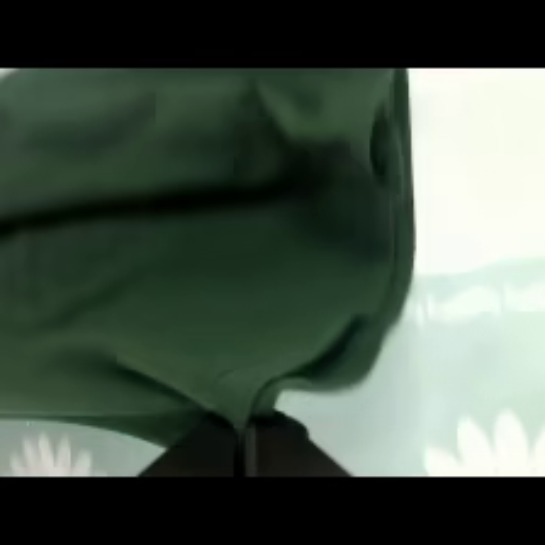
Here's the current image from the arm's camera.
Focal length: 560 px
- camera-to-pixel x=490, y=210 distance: 27 cm.
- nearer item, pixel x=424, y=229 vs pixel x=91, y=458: Pixel x=424, y=229.
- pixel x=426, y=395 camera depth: 29 cm.
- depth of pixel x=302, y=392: 32 cm.
